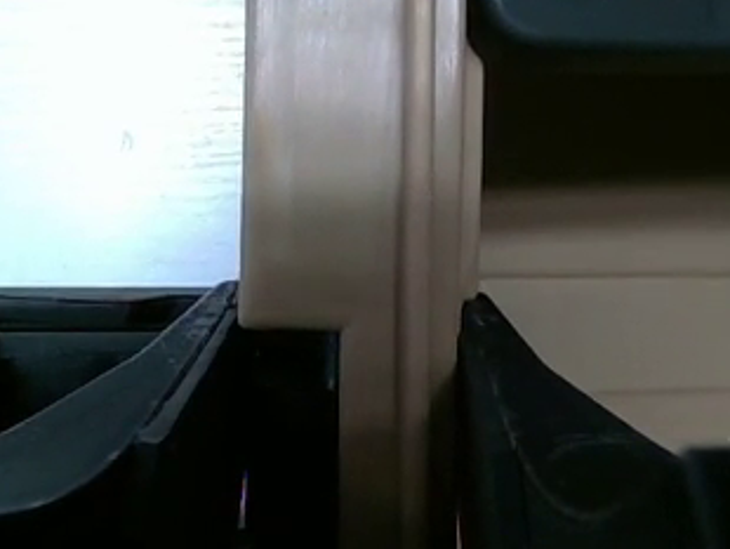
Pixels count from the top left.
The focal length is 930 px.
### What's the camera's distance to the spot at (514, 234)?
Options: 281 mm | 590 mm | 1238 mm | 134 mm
281 mm

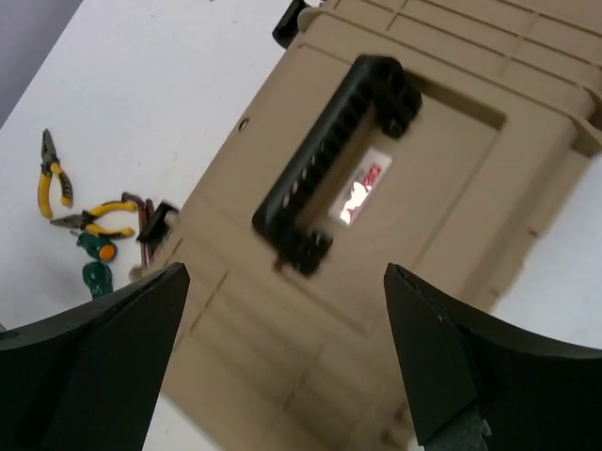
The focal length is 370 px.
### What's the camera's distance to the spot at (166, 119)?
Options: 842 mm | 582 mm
582 mm

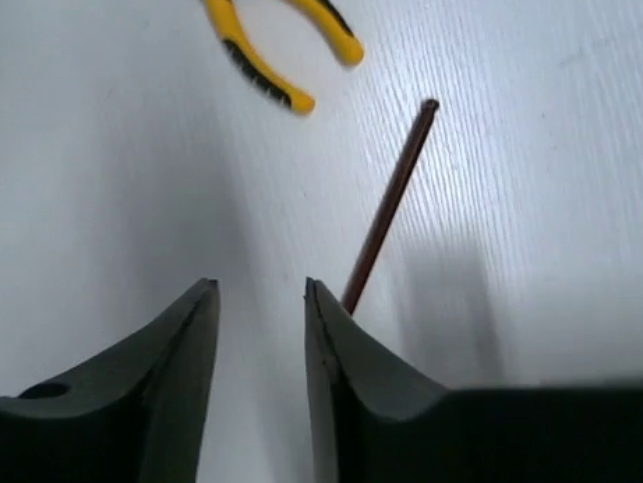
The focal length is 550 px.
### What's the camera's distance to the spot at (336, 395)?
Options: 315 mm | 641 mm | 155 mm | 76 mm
76 mm

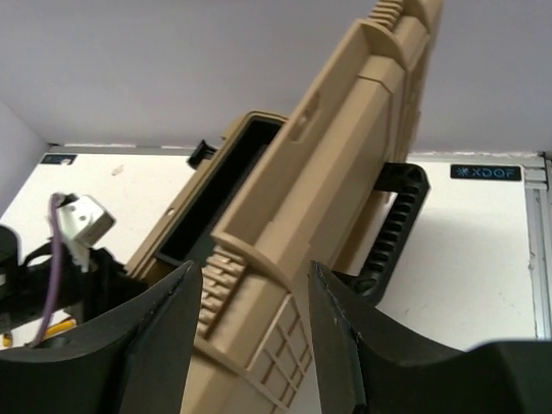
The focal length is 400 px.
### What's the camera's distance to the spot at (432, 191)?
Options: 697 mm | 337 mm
697 mm

